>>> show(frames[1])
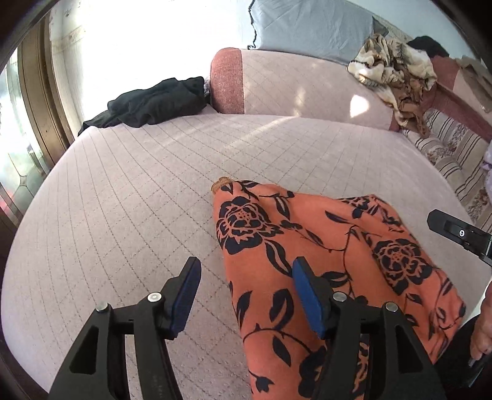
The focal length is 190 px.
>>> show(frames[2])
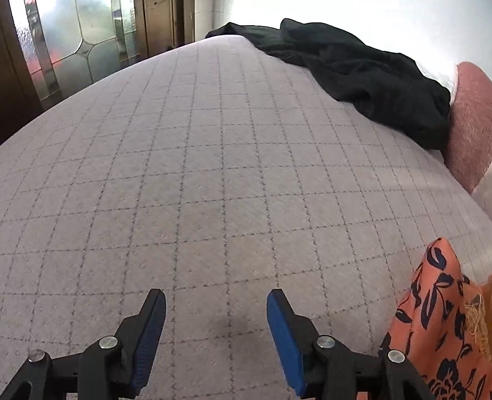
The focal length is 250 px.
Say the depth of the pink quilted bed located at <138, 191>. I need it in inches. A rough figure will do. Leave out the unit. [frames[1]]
12
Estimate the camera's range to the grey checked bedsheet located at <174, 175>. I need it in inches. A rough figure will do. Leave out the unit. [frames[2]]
9
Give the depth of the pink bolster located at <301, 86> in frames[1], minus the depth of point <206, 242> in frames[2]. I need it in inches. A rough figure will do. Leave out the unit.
11
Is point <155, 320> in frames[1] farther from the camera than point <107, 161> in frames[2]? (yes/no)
No.
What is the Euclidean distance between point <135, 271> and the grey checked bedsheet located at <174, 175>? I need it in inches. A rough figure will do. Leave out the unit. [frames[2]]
4
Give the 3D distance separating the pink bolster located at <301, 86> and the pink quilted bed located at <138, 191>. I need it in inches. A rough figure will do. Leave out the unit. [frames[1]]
21
